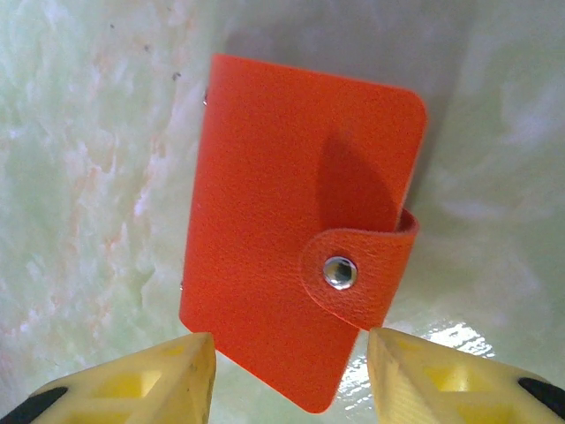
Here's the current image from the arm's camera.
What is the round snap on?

The red holder's strap

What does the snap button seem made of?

Shiny metal

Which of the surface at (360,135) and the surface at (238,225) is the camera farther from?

surface at (238,225)

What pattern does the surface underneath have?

It has a mottled, marble-like pattern in pale green and white.

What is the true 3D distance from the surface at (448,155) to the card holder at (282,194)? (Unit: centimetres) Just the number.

4.8

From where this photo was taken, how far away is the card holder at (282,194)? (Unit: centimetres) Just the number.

10.3

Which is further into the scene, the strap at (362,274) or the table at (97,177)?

table

